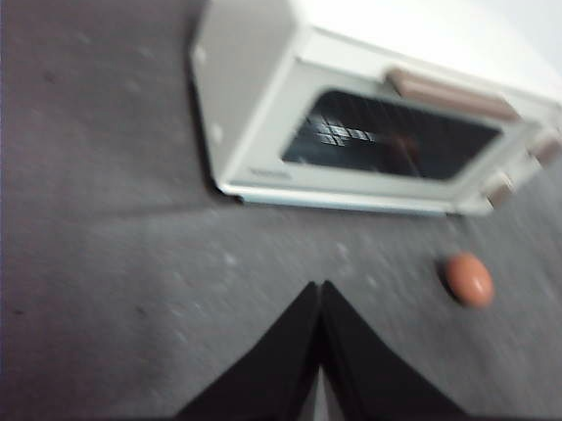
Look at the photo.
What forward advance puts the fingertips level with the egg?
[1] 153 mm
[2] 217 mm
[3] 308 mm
[3]
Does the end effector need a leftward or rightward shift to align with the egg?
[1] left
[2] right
[2]
